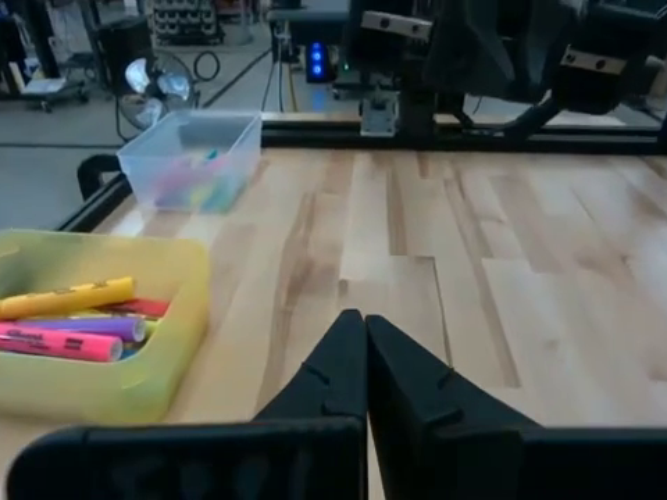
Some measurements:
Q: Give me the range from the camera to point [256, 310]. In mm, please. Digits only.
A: 369
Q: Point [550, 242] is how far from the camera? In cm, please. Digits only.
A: 45.0
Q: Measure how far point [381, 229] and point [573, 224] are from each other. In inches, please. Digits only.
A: 8.1
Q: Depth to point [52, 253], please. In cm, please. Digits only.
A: 35.9
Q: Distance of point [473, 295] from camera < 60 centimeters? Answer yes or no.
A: yes
